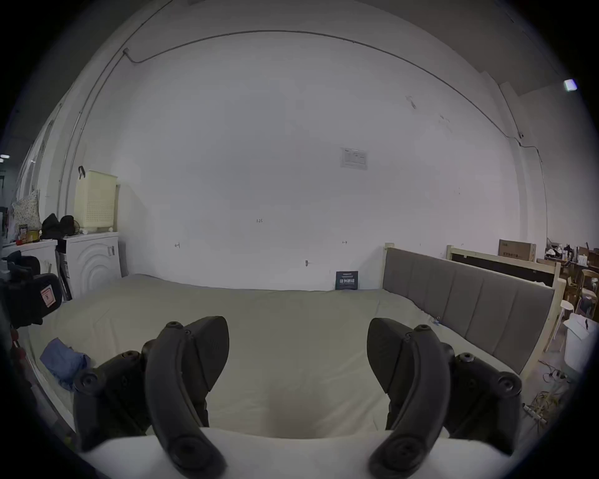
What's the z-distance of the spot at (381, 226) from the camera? approx. 127.3 centimeters
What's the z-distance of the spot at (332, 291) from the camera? approx. 119.4 centimeters
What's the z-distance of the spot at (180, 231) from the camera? approx. 112.9 centimeters
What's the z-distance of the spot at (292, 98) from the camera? approx. 113.2 centimeters
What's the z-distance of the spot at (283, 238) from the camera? approx. 120.8 centimeters
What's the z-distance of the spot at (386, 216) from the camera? approx. 127.3 centimeters
